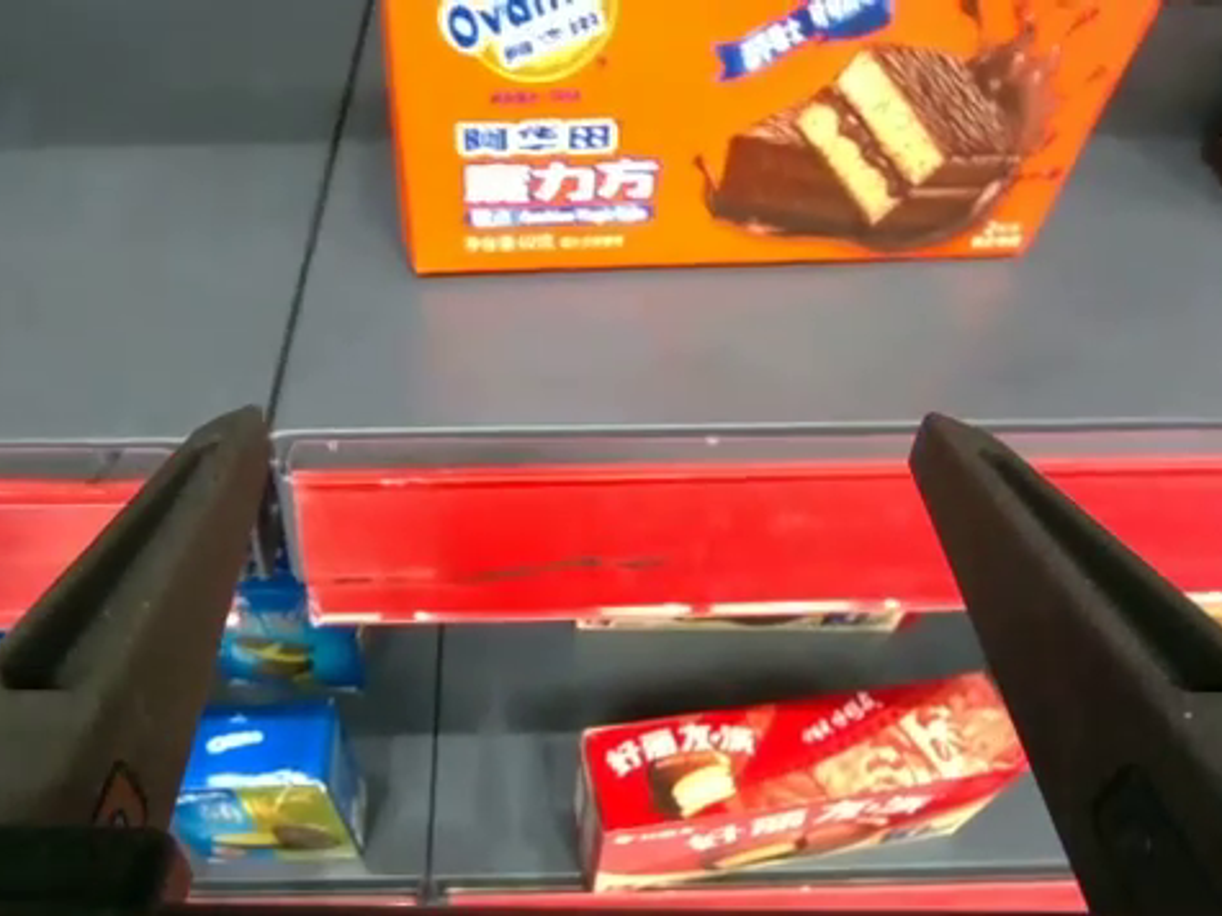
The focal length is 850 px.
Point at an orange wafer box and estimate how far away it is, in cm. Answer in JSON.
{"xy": [744, 117], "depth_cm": 21.1}
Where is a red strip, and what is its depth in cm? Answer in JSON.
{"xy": [592, 526], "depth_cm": 20.7}
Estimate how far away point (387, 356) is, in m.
0.224
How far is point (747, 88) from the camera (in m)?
0.205
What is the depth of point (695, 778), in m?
0.452
